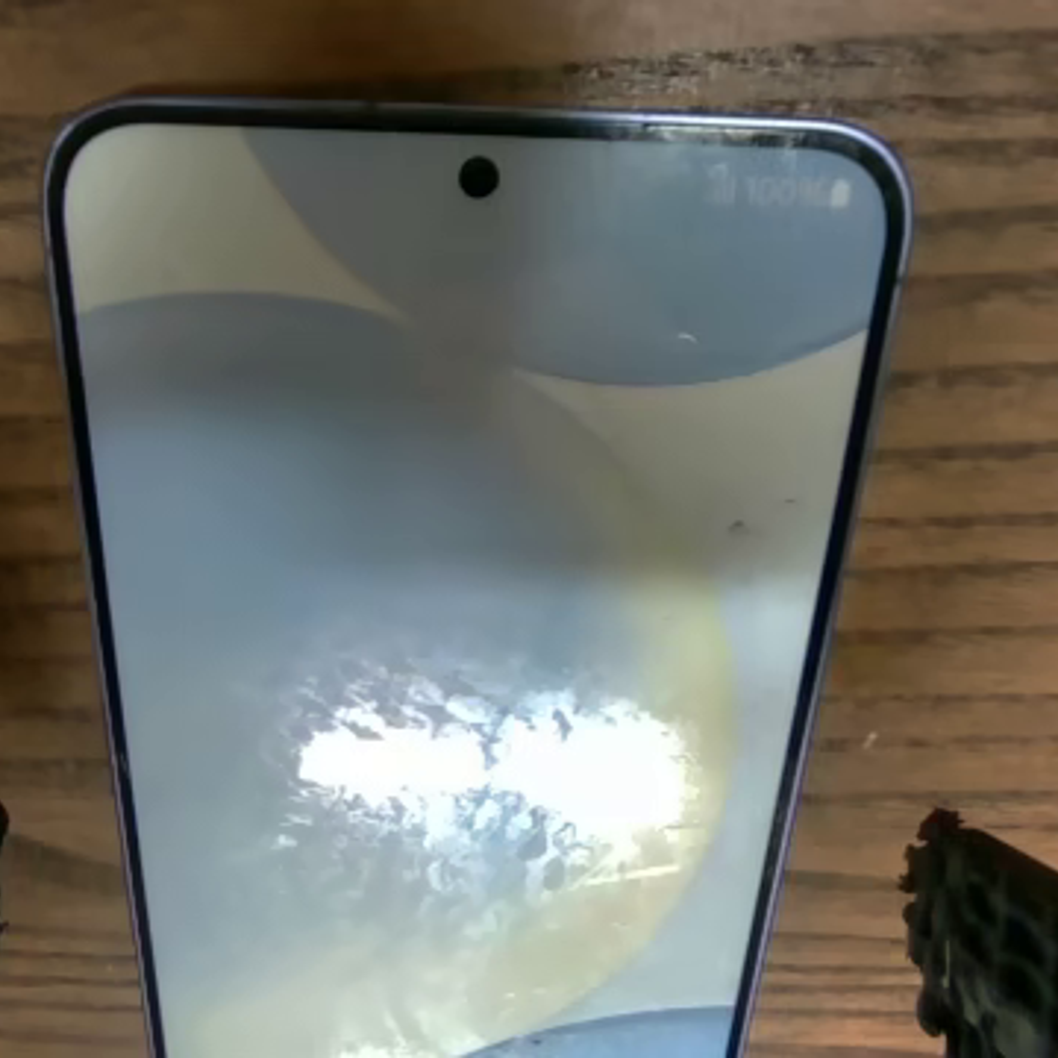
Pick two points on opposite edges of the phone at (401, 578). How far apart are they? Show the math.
Real span ≈ 7.9 cm
Edges: (92, 578), (839, 578)
Apparent span = 839 − 92 = 747 px
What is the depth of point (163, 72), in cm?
8.5
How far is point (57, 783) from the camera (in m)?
0.11
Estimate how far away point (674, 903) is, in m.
0.12
